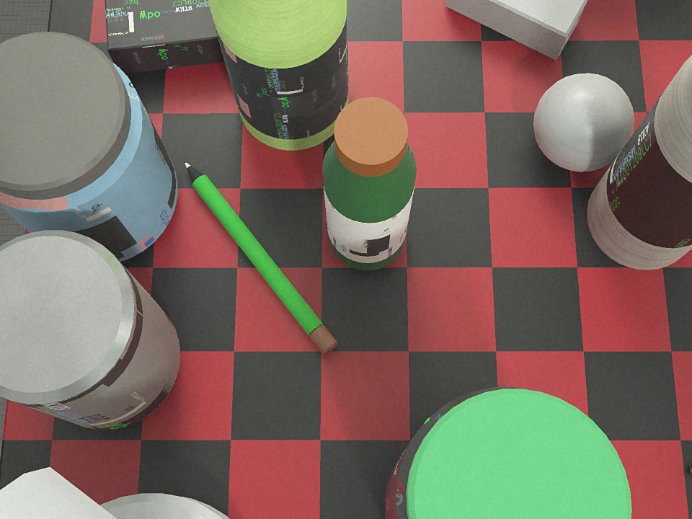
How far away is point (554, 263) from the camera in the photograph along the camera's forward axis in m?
0.48

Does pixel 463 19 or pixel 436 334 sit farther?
pixel 463 19

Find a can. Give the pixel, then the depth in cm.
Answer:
(81,333), 36.1 cm

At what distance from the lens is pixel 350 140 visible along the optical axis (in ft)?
1.18

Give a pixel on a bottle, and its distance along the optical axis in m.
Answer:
(368,184), 0.376 m

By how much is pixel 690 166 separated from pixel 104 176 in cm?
25.1

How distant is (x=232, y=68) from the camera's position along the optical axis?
0.43m

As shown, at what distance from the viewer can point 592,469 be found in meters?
0.30

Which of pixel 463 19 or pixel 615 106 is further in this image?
pixel 463 19

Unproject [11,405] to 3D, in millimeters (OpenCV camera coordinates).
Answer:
(-175, 76, 463)

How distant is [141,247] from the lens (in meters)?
0.47

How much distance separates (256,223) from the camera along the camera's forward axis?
0.49 meters

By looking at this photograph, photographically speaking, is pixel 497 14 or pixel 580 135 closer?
pixel 580 135

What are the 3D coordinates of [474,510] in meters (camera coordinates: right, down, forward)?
(0.043, 0.085, 0.299)

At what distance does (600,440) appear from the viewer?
30.5cm

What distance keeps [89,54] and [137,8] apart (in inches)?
4.46

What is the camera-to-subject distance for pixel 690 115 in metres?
0.35

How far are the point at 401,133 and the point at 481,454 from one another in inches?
5.21

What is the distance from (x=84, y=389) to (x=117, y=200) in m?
0.10
